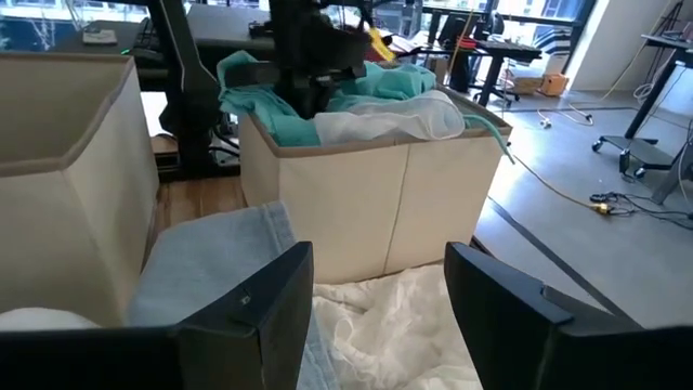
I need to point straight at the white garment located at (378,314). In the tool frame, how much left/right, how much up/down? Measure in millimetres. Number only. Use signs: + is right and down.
[15, 195]
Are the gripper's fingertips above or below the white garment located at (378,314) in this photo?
above
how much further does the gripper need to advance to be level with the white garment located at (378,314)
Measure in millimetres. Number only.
210
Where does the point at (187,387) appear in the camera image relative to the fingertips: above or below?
below
